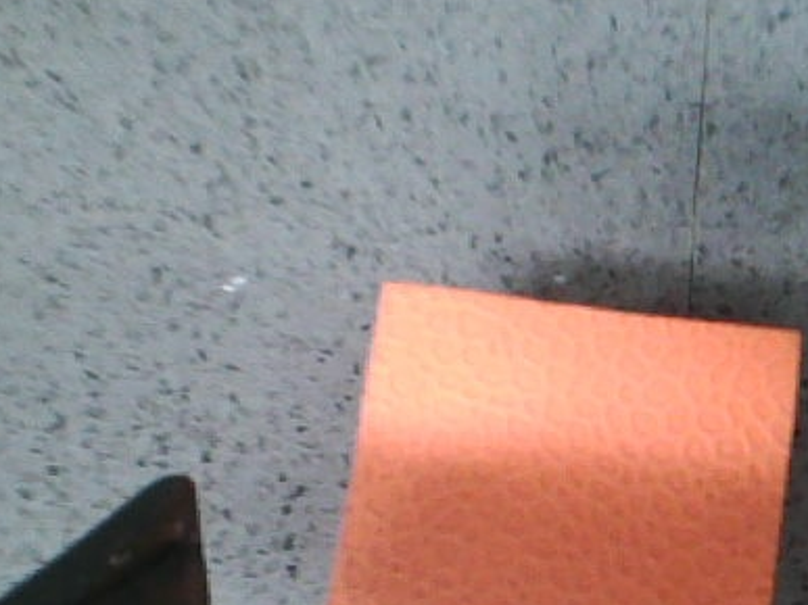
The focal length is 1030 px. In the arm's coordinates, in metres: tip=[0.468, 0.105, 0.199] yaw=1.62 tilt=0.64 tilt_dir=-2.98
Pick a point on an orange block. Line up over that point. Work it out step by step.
Orange block: at (554, 574)
Spot straight below the gripper: (558, 540)
Error right in the picture ~ 0.000 m
Error up in the picture ~ -0.004 m
Picture right, in the arm's axes = (cos(yaw), sin(yaw)) = (cos(1.62), sin(1.62)) = (-0.049, 0.999)
Picture up, in the arm's axes = (-sin(yaw), cos(yaw)) = (-0.999, -0.049)
Move = error right * picture right + error up * picture up = 0.000 * (-0.049, 0.999) + (-0.004) * (-0.999, -0.049) = (0.004, 0.000) m
Target = tip + move = (0.468, 0.105) + (0.004, 0.000) = (0.472, 0.105) m
Distance to move = sqrt(0.004**2 + 0.000**2) = 0.004 m
Lined up before the move (within 0.02 m)? 0.004 < 0.02, so yes
